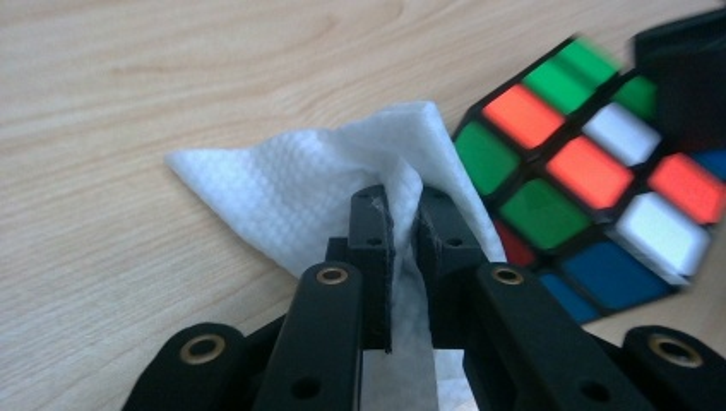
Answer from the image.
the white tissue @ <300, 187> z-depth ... 10.0 centimetres.
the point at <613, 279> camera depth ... 7.7 centimetres.
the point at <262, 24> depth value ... 16.7 centimetres.
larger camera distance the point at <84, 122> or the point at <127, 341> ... The point at <84, 122>.
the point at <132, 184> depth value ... 11.7 centimetres.
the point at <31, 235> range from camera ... 10.4 centimetres.
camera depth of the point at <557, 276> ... 8.6 centimetres.
